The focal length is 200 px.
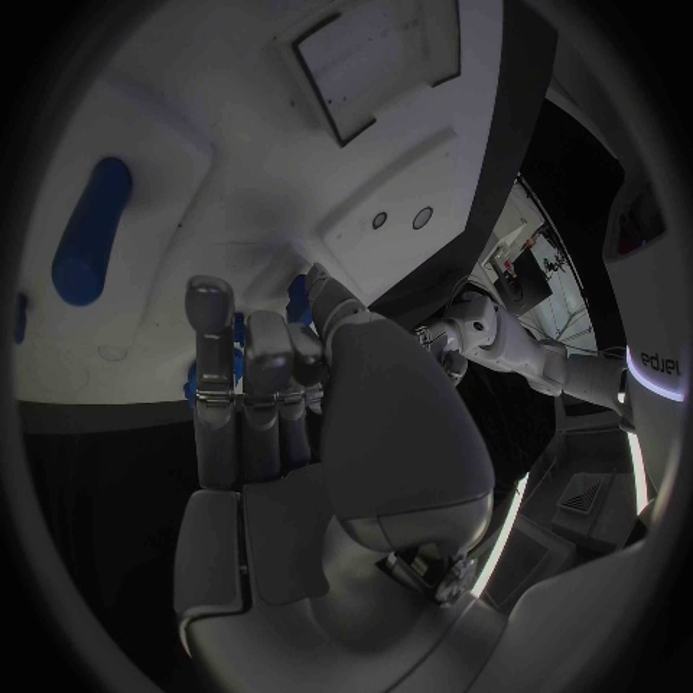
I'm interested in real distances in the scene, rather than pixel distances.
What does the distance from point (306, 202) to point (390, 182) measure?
55 millimetres

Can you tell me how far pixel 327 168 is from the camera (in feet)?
0.286

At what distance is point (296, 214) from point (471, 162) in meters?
0.155

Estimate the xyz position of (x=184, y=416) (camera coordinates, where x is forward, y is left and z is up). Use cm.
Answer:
(24.7, 25.5, -9.2)

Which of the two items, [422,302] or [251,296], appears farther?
[422,302]

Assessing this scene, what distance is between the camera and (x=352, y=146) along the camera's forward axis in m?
0.082

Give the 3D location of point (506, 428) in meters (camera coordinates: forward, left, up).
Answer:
(0.981, -1.102, -0.444)

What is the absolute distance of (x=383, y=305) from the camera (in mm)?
300

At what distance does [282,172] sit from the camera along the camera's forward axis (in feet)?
0.256

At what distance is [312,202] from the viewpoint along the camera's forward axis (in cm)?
10.1

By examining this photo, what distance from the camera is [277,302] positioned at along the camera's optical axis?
159mm

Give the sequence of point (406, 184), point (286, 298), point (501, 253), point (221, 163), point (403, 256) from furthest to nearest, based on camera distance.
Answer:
point (501, 253), point (403, 256), point (286, 298), point (406, 184), point (221, 163)

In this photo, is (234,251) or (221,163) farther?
(234,251)

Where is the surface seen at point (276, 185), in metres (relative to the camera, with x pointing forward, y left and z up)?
(0.082, 0.033, 0.064)

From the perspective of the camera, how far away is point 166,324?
10.3cm

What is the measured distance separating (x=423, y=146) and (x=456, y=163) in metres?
0.046

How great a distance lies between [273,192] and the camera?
0.084 m

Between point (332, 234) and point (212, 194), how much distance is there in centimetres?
7.6

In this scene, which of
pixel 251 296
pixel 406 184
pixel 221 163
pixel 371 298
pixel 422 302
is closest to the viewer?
pixel 221 163

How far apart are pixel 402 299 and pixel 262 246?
0.267m

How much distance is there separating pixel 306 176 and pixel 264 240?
3.9cm

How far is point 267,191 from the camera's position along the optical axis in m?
0.082

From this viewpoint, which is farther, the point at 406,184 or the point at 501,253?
the point at 501,253
